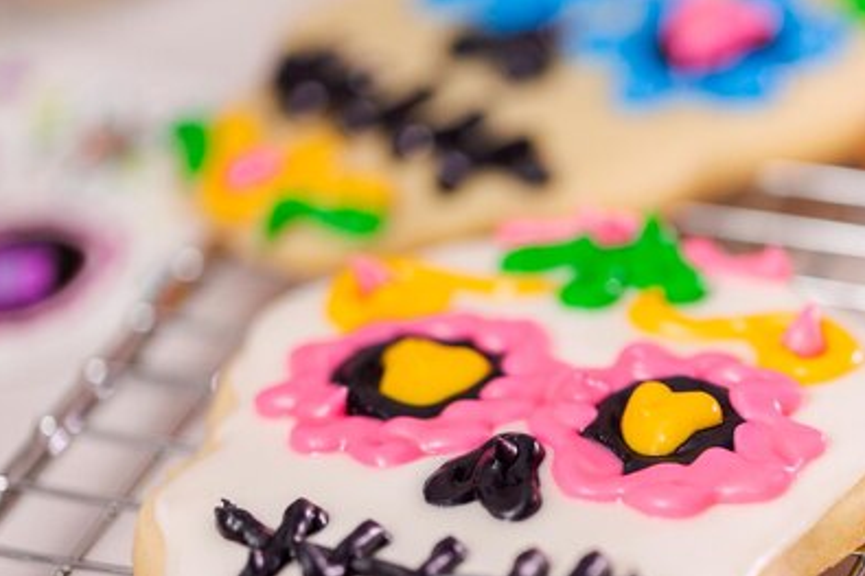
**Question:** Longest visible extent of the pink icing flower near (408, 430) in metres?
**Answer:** 0.037 m.

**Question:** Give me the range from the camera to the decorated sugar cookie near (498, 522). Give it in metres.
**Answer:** 0.342 m.

